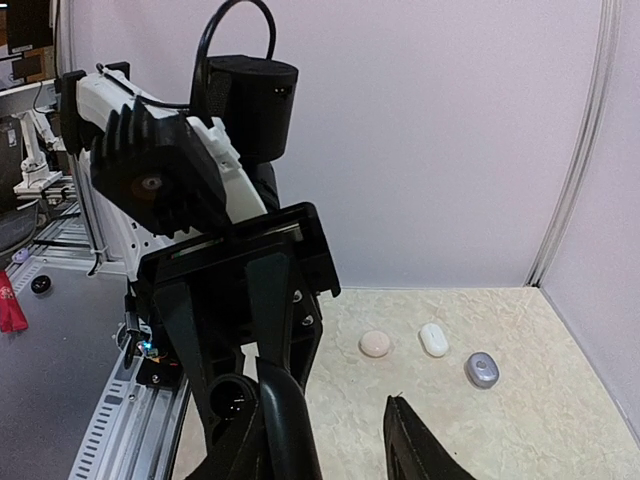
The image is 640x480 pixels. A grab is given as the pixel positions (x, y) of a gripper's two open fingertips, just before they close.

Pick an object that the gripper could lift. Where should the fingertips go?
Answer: [[416, 328], [446, 359]]

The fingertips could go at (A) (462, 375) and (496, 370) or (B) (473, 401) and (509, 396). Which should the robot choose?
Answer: A

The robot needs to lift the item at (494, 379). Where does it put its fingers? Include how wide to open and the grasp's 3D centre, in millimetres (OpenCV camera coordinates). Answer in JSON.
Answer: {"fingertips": [[465, 353], [483, 396]], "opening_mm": 90, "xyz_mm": [241, 214, 476]}

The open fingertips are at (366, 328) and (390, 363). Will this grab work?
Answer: Yes

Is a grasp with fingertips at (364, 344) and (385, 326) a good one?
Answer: No

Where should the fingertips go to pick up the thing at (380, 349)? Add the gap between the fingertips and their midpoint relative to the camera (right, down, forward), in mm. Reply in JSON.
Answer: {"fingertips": [[351, 345], [395, 346]], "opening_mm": 73, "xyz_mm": [84, 173, 528]}

